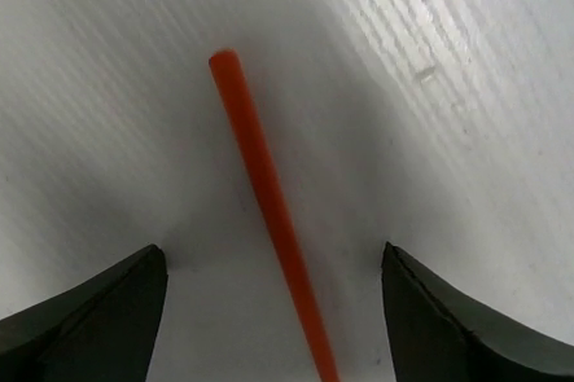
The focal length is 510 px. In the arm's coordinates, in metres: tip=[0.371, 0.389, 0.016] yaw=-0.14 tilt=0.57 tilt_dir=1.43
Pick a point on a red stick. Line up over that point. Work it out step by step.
Red stick: at (226, 67)
Spot straight below the gripper: (273, 255)
Error right in the image: about -0.012 m
Error up in the image: about 0.054 m
Image right, in the arm's axes = (cos(yaw), sin(yaw)) = (cos(-0.14), sin(-0.14)) = (0.990, -0.140)
Image up, in the arm's axes = (-sin(yaw), cos(yaw)) = (0.140, 0.990)
Move = error right * image right + error up * image up = -0.012 * (0.990, -0.140) + 0.054 * (0.140, 0.990) = (-0.004, 0.055) m
Target = tip + move = (0.371, 0.389) + (-0.004, 0.055) = (0.367, 0.444) m
Length of the move = sqrt((-0.004)^2 + 0.055^2) = 0.055 m
Lined up before moving (within 0.02 m)? 0.055 >= 0.02, so no
